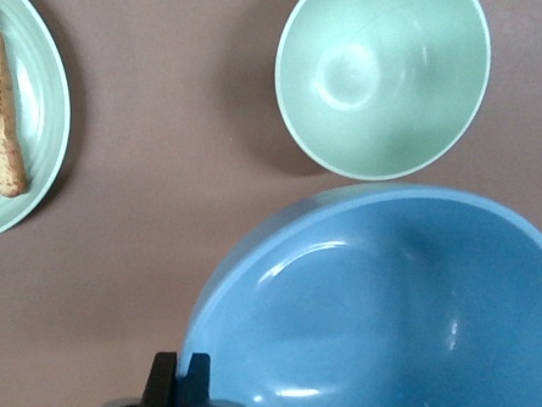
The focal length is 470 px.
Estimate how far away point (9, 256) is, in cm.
36.2
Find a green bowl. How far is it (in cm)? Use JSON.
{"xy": [384, 51], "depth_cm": 32.7}
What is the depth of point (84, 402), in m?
0.401
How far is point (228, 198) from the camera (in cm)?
36.1
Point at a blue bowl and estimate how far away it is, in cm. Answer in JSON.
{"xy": [400, 317], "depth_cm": 19.7}
